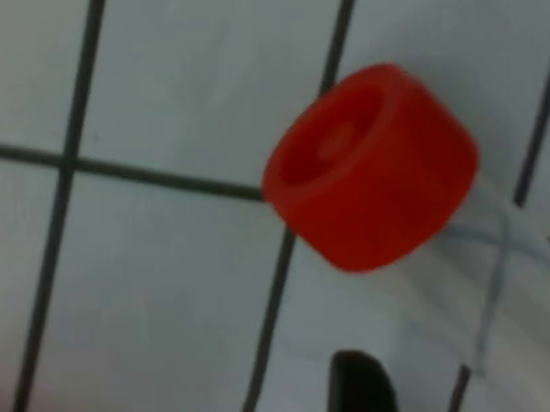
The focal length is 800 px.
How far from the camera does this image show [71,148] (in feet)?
0.438

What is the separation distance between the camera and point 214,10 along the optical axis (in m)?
0.135

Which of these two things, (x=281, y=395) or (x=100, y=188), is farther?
(x=281, y=395)

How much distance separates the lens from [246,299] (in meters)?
0.150

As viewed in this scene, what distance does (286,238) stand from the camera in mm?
150

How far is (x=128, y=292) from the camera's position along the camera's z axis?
0.143 meters

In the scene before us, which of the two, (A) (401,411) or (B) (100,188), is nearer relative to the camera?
(B) (100,188)

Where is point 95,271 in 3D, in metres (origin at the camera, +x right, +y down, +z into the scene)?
(-0.031, 0.012, 0.140)

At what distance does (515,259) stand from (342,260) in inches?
1.87

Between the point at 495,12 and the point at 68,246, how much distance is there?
8.7 centimetres

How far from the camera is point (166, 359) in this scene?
149 millimetres

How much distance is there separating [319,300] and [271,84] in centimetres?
4.3

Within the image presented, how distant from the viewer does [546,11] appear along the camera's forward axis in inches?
6.04

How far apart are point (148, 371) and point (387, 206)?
55mm

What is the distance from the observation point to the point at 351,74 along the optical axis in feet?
0.474

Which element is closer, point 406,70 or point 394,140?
point 394,140

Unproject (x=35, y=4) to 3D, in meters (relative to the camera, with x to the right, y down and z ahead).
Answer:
(-0.038, -0.032, 0.126)

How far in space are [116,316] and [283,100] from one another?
0.049m

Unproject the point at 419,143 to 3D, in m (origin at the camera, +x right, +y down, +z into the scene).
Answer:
(0.022, -0.010, 0.128)

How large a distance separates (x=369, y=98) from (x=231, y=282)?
42 millimetres

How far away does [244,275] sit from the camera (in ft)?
0.488
